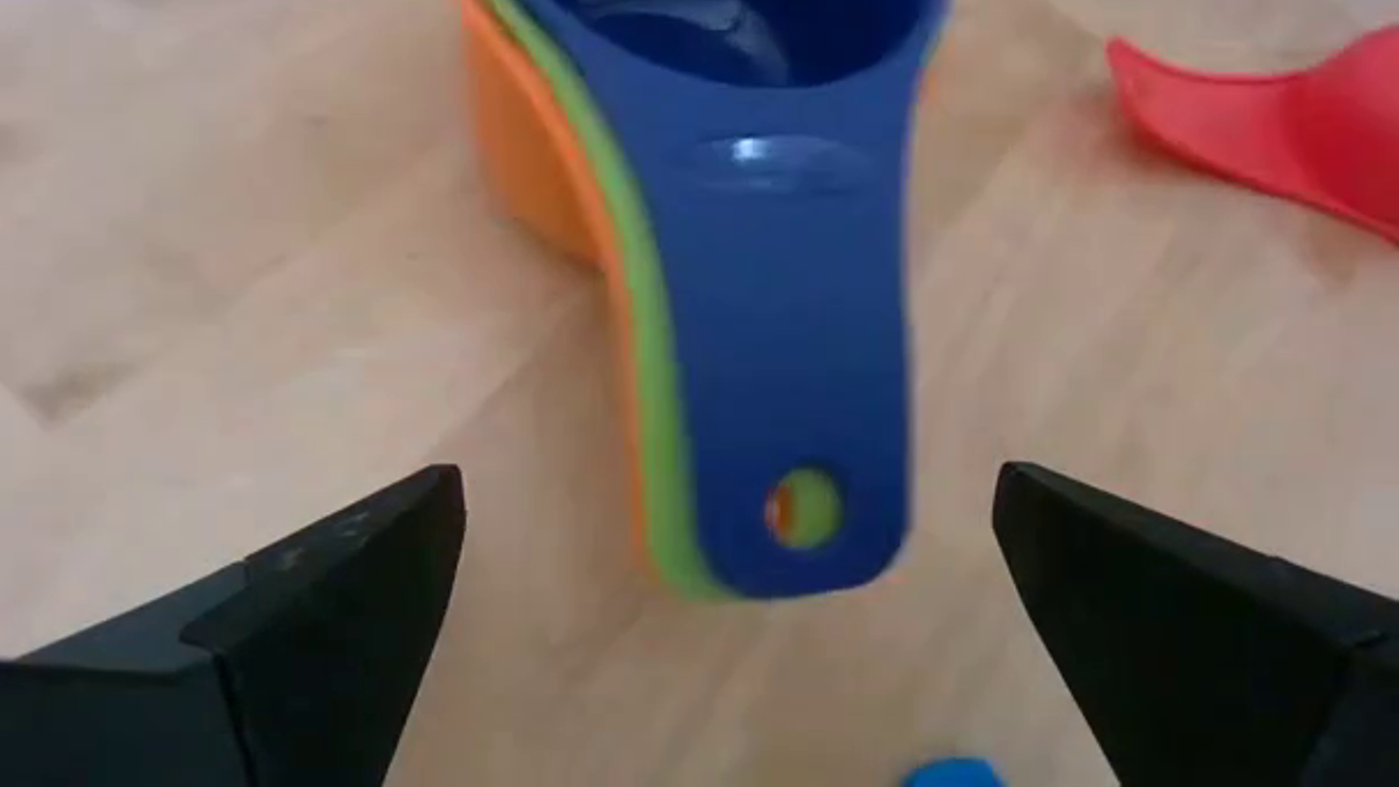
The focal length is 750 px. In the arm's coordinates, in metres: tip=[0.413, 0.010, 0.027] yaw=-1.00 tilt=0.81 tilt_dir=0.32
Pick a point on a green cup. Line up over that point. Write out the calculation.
Green cup: pixel (659, 395)
Where the gripper would land: (735, 509)
Gap right in the image ≈ -0.017 m
Gap up in the image ≈ 0.007 m
Image right, in the arm's axes = (cos(yaw), sin(yaw)) = (cos(-1.00), sin(-1.00)) = (0.540, -0.841)
Image up, in the arm's axes = (-sin(yaw), cos(yaw)) = (0.841, 0.540)
Move = gap right · image right + gap up · image up = -0.017 · (0.540, -0.841) + 0.007 · (0.841, 0.540) = (-0.003, 0.018) m
Target = tip + move = (0.413, 0.010) + (-0.003, 0.018) = (0.410, 0.028) m
Length of the move = √((-0.003)² + 0.018²) = 0.018 m
Already lined up (within 0.02 m)? 0.018 < 0.02, so yes
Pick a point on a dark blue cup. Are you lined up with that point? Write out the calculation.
Dark blue cup: pixel (716, 95)
Where the gripper would land: (735, 509)
Gap right in the image ≈ -0.011 m
Gap up in the image ≈ 0.048 m
Image right, in the arm's axes = (cos(yaw), sin(yaw)) = (cos(-1.00), sin(-1.00)) = (0.540, -0.841)
Image up, in the arm's axes = (-sin(yaw), cos(yaw)) = (0.841, 0.540)
Move = gap right · image right + gap up · image up = -0.011 · (0.540, -0.841) + 0.048 · (0.841, 0.540) = (0.034, 0.035) m
Target = tip + move = (0.413, 0.010) + (0.034, 0.035) = (0.447, 0.045) m
Length of the move = √(0.034² + 0.035²) = 0.049 m
Lined up (within 0.02 m)? 0.049 ≥ 0.02, so no
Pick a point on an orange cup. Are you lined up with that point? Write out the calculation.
Orange cup: pixel (518, 176)
Where the gripper would land: (735, 509)
Gap right in the image ≈ -0.035 m
Gap up in the image ≈ 0.069 m
Image right, in the arm's axes = (cos(yaw), sin(yaw)) = (cos(-1.00), sin(-1.00)) = (0.540, -0.841)
Image up, in the arm's axes = (-sin(yaw), cos(yaw)) = (0.841, 0.540)
Move = gap right · image right + gap up · image up = -0.035 · (0.540, -0.841) + 0.069 · (0.841, 0.540) = (0.039, 0.067) m
Target = tip + move = (0.413, 0.010) + (0.039, 0.067) = (0.452, 0.077) m
Length of the move = √(0.039² + 0.067²) = 0.078 m
Lined up (within 0.02 m)? 0.078 ≥ 0.02, so no
